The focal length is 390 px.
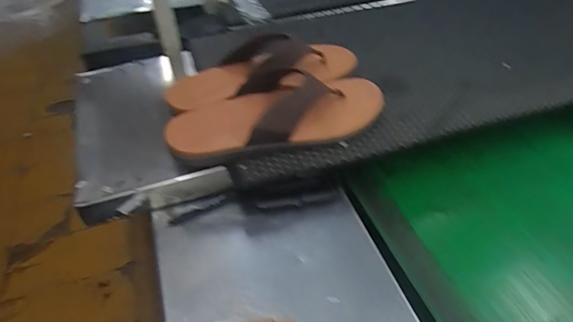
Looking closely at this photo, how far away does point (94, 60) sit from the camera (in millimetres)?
712

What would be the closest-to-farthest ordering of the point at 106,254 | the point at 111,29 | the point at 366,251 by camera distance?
the point at 366,251 → the point at 111,29 → the point at 106,254

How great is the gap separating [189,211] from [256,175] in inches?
4.09

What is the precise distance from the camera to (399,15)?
0.75 metres

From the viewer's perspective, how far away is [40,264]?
1356 millimetres

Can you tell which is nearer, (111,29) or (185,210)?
(185,210)

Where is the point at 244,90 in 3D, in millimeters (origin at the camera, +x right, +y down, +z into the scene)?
(-57, -94, 527)

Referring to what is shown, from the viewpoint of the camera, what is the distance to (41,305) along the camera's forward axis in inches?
49.00

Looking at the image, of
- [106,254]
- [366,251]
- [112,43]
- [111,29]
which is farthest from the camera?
[106,254]

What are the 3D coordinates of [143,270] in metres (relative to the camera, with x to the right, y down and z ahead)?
(-0.467, 0.361, 1.288)

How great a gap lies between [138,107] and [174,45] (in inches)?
5.48

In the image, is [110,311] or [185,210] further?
[110,311]

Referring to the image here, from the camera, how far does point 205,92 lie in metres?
0.55

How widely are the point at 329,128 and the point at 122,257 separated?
1.09m

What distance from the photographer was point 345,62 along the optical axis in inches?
24.59

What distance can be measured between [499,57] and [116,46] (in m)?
0.70

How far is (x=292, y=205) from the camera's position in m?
0.51

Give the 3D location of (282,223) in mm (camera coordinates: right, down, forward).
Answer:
(-5, 79, 498)

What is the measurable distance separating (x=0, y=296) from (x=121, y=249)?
40.2cm

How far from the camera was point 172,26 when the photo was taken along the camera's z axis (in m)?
0.68

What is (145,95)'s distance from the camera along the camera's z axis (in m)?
0.67

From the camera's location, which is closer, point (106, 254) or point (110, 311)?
point (110, 311)

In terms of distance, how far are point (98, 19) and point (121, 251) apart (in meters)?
0.81
